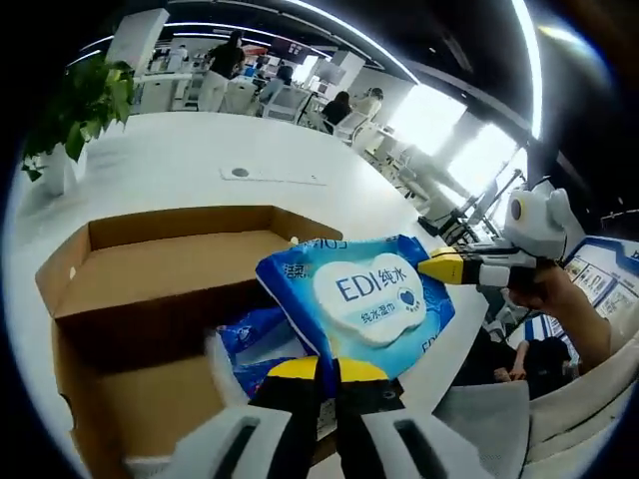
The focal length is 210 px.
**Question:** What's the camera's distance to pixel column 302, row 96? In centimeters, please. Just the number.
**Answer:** 195.5

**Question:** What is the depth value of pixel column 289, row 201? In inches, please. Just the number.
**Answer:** 17.0

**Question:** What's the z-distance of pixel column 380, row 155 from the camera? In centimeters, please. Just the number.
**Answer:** 393.8

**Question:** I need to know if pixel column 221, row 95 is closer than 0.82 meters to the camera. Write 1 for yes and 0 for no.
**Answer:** 0

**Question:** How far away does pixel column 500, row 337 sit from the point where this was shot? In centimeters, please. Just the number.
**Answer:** 87.2

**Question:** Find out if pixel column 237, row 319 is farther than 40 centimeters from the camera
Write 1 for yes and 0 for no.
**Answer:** 0

